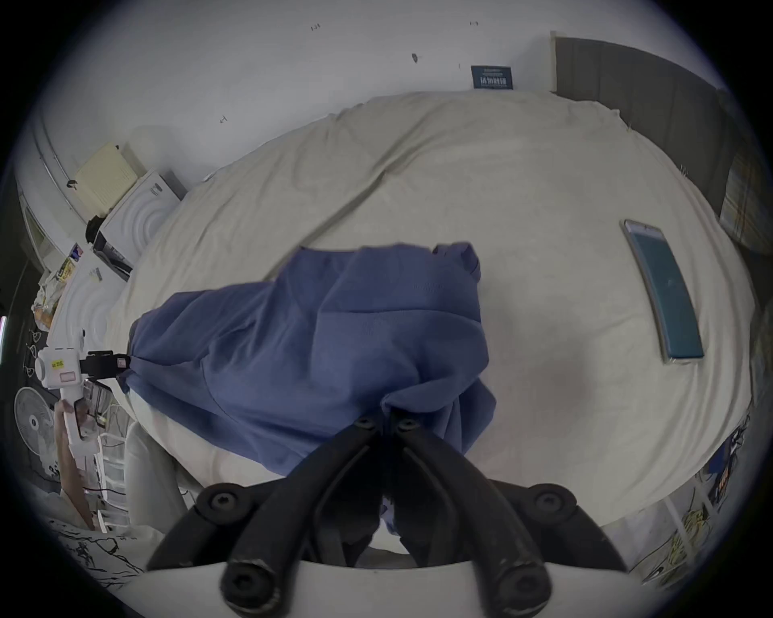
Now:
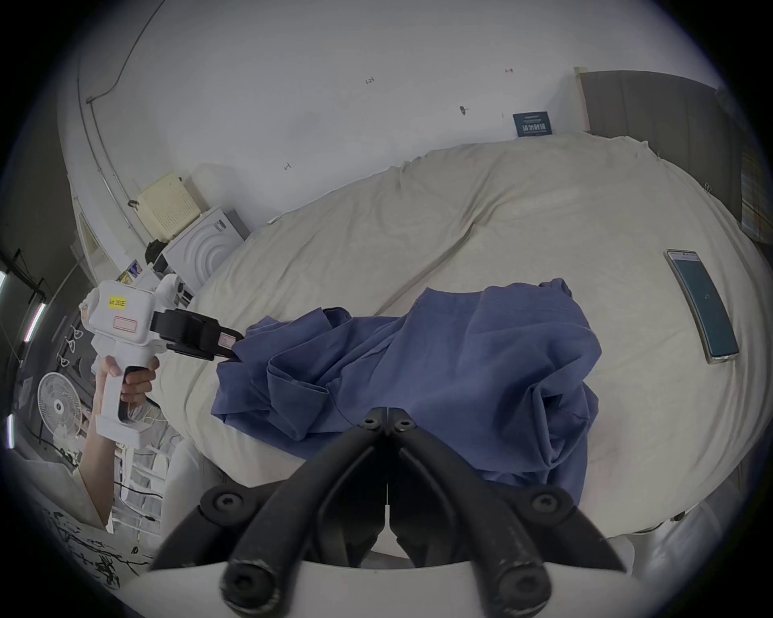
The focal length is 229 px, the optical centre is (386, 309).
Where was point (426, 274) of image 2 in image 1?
[323, 232]
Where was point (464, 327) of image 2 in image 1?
[325, 300]
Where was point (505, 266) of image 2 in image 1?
[409, 221]
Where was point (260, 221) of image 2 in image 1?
[196, 179]
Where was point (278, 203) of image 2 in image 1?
[214, 159]
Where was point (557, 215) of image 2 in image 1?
[488, 165]
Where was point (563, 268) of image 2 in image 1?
[481, 226]
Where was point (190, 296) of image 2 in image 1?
[129, 268]
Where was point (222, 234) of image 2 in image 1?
[159, 198]
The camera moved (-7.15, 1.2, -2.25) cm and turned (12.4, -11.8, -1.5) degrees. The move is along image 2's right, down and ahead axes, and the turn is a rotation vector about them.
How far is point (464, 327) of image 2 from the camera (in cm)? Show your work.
In image 1: (325, 300)
Lens distortion: small
Corrected for the turn = (325, 300) rotated by (-12.4, 11.8, 1.5) degrees = (373, 349)
Disparity in x = 373 - 464 = -91 px
Pixels from centre = 373 - 386 = -13 px
Depth = (focal length * move right - pixels from centre * move ahead) / disparity = (229 * (-7.15) - (-13) * (-2.25)) / (-91) = (-1637.35 - 29.25) / (-91) = -1666.6 / (-91) = 18.3 cm
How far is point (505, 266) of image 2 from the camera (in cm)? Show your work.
In image 1: (409, 221)
Lens distortion: too large to triangulate
Estimated depth ~ 24.8 cm
